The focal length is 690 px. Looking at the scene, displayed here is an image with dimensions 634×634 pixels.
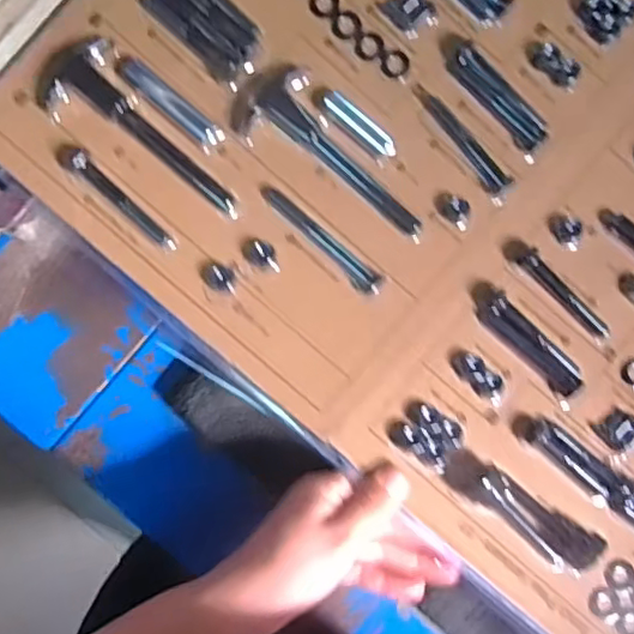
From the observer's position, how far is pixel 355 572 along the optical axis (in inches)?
16.99

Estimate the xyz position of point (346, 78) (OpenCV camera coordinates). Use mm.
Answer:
(20, -157, 466)

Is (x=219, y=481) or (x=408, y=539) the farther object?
(x=219, y=481)

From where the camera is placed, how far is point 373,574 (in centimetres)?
43.1

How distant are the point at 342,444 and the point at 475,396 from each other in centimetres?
9.4

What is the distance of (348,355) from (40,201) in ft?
0.730

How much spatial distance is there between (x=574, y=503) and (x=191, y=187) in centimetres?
32.3

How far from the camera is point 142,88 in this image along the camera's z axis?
453 millimetres

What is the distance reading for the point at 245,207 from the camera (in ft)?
1.481

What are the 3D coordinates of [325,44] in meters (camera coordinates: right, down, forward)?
(0.006, -0.178, 0.466)

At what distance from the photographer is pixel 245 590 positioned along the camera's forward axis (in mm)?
370

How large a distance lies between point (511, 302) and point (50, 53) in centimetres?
33.7

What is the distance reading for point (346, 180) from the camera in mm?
460

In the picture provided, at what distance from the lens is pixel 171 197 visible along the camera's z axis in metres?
0.448

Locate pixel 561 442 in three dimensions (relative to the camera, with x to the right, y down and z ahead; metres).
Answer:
(0.158, 0.082, 0.440)

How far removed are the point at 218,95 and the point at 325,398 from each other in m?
0.209

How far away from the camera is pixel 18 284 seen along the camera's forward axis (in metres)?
0.482

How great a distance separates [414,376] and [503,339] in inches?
2.62

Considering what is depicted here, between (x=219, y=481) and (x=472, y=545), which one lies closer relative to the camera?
(x=472, y=545)

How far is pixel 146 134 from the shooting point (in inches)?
17.74
